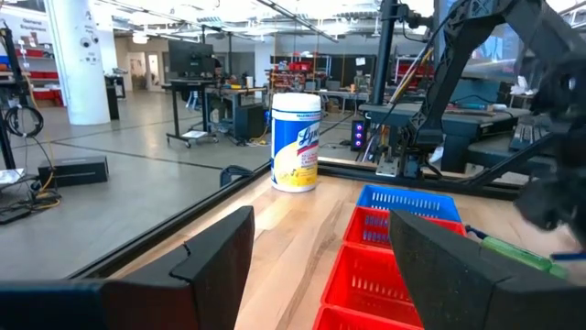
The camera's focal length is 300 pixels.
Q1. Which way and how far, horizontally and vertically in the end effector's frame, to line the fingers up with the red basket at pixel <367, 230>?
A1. 0.101 meters to the right / 0.194 meters down.

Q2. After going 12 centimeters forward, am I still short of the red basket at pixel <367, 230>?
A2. Yes.

